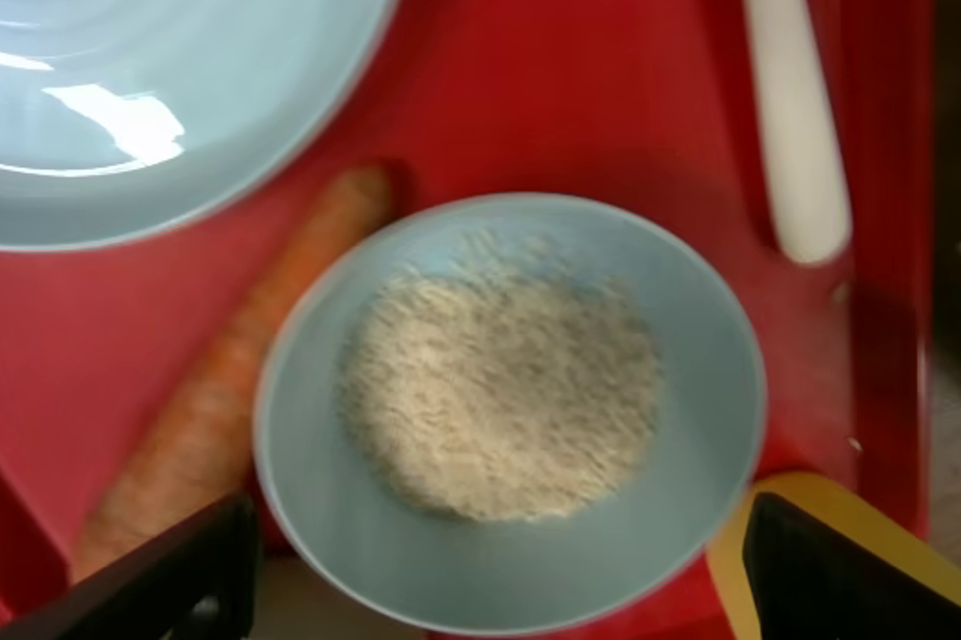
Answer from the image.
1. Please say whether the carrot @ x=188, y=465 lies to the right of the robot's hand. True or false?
False.
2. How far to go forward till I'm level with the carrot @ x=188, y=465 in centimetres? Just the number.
4.6
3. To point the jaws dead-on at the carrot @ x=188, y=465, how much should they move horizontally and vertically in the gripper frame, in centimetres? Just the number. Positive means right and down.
[-8.0, 2.8]
